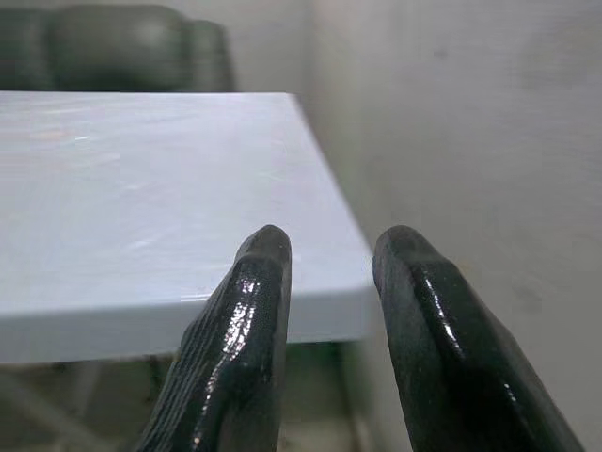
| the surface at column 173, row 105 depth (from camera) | 86.7 centimeters |
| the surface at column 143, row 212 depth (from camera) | 35.5 centimeters |
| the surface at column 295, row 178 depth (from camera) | 43.4 centimeters |
